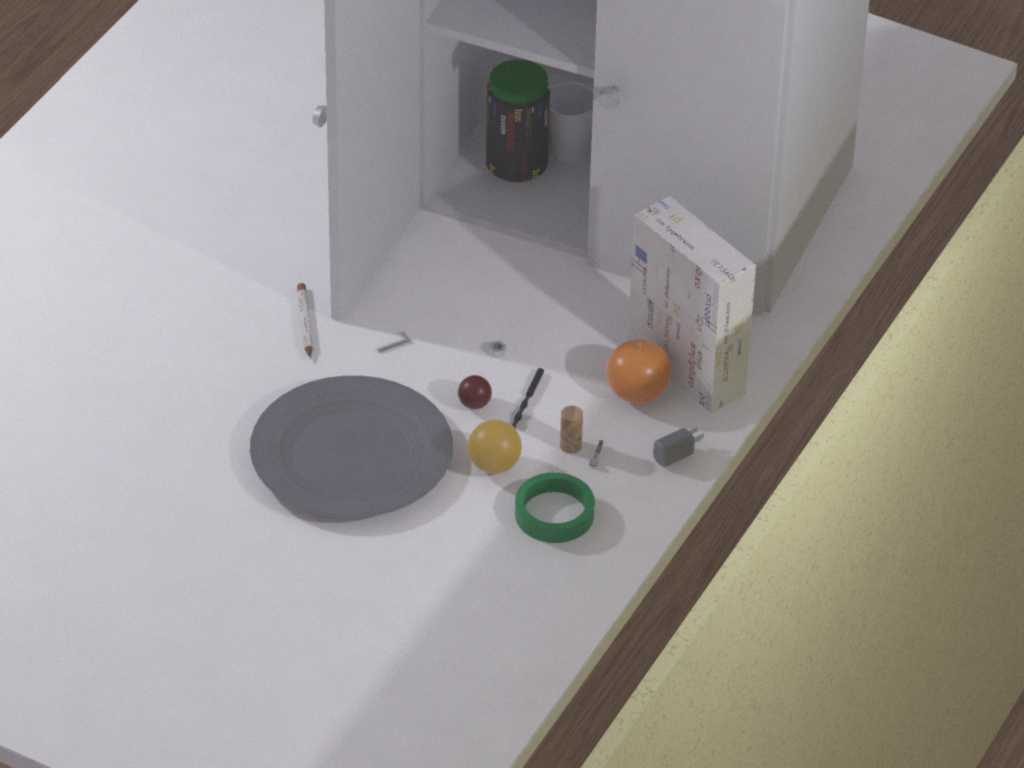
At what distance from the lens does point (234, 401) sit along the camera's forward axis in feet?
16.047

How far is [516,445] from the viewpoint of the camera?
4774mm

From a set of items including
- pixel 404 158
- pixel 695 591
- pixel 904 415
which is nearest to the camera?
pixel 904 415

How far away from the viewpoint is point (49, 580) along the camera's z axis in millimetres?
4666

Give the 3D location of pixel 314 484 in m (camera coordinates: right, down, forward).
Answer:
(-0.240, 0.122, 4.783)

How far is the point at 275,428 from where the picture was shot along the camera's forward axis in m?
4.840

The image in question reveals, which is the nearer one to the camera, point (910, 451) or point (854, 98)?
point (910, 451)

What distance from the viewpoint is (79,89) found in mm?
5324

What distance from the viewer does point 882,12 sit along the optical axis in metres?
6.986

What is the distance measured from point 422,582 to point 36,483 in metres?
0.497

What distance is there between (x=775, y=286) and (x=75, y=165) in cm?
94.9

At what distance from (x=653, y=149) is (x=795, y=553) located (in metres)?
0.705

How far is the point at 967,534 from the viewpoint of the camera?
202.47 inches

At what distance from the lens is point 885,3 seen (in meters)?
7.005

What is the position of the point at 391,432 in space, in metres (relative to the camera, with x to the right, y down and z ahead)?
(-0.148, 0.060, 4.850)

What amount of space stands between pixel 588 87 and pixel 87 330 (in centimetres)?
74.4

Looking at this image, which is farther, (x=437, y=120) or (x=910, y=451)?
(x=437, y=120)
